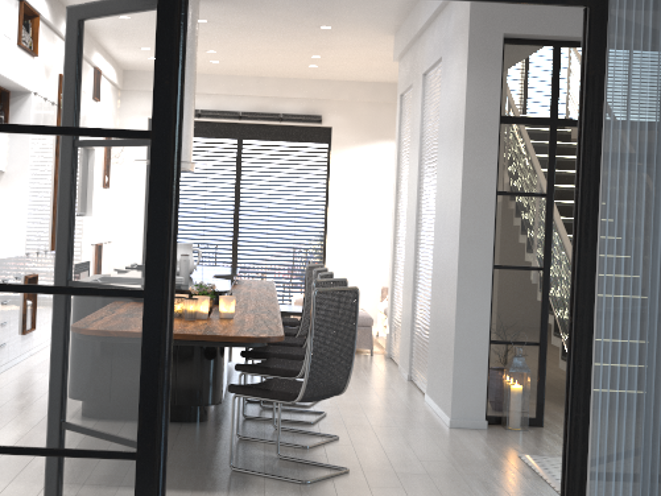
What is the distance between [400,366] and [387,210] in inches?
224

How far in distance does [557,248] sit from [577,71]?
84.4 inches

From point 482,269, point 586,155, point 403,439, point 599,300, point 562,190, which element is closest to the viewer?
point 599,300

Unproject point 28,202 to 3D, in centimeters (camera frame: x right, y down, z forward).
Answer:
(-97, -15, 373)

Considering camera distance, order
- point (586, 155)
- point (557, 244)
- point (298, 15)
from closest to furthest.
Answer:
point (586, 155) < point (557, 244) < point (298, 15)

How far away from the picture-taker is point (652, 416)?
141 inches

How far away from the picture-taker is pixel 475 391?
8046 millimetres

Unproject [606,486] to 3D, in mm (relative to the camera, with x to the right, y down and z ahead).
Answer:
(833, 720, 3599)

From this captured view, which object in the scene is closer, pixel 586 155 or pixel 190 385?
pixel 586 155

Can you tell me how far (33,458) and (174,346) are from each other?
3763 millimetres

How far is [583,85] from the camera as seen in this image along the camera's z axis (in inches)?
150

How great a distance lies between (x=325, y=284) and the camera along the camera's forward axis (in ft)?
23.4

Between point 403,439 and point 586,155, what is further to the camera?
point 403,439

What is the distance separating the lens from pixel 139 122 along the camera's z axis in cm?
374

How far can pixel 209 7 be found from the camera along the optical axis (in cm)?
1101

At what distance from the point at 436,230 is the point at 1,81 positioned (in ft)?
18.7

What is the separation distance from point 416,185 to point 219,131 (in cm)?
648

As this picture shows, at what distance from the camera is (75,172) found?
3733 millimetres

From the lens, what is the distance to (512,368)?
8.05 meters

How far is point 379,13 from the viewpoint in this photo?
36.1ft

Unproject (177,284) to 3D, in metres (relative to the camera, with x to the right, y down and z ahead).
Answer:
(-1.02, 0.24, 7.75)

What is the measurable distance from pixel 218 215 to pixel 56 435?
12950 mm

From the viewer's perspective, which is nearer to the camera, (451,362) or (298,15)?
(451,362)
